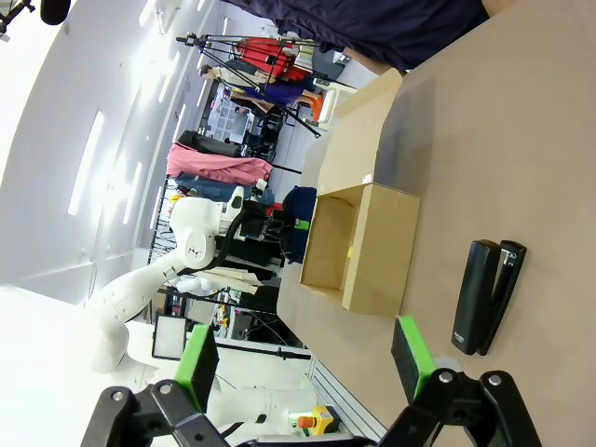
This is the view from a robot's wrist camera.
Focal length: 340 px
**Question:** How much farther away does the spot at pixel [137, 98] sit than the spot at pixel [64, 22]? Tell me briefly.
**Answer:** The spot at pixel [137, 98] is 8.2 ft farther back.

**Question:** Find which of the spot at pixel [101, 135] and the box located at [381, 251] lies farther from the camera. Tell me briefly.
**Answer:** The spot at pixel [101, 135] is deeper.

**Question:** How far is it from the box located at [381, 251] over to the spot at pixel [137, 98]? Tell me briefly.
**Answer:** About 15.8 ft.

